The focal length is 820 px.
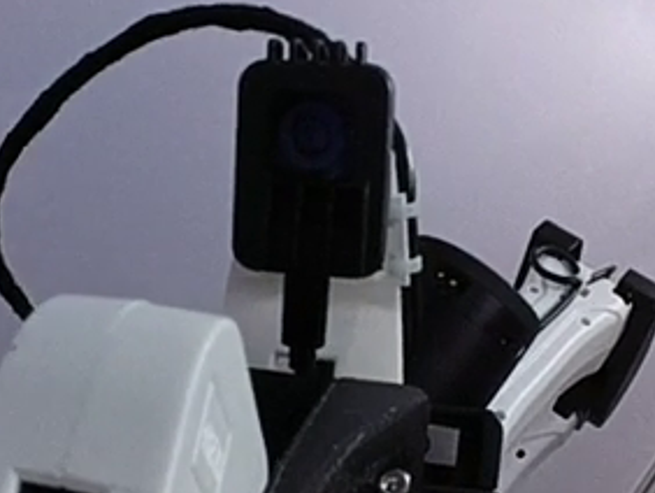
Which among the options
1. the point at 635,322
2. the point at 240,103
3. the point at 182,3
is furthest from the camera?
the point at 182,3

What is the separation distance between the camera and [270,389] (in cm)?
17.6

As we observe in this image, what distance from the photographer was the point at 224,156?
0.692 metres

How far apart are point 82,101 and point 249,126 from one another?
1.802 feet

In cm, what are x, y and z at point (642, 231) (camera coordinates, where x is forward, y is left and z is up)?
(70.6, -28.4, 1.3)

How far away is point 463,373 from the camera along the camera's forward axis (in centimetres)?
27.2

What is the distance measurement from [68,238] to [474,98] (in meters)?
0.373

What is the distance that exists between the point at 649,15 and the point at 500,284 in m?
0.528

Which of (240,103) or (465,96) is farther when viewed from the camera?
(465,96)

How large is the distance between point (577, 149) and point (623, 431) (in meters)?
0.260

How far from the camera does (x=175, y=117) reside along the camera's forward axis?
0.688 metres

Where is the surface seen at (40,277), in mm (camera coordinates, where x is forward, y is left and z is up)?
(695, 253, -28)

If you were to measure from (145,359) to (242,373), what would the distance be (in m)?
0.018

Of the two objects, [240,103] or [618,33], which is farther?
[618,33]

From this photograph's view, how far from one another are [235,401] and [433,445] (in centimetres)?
11.8

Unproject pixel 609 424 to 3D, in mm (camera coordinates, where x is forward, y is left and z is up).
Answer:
(719, -263, -162)

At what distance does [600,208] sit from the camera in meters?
0.703

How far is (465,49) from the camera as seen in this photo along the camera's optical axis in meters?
0.690

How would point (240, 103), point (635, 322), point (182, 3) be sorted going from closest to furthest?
point (240, 103) < point (635, 322) < point (182, 3)

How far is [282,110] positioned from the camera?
180mm

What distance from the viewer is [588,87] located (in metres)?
0.695

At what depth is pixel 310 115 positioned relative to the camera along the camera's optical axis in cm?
17.9
